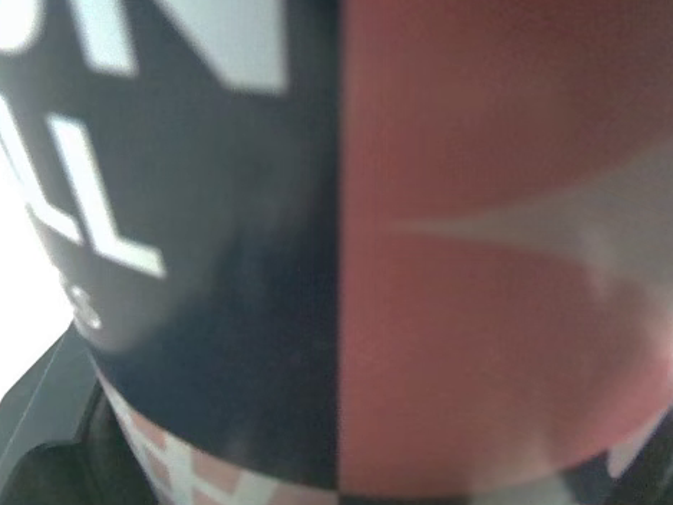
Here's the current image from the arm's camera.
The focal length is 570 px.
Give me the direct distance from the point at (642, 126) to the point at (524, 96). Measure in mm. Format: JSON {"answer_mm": 9}
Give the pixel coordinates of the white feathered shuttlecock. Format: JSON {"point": null}
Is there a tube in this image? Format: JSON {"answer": true}
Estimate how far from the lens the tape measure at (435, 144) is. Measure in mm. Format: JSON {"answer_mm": null}
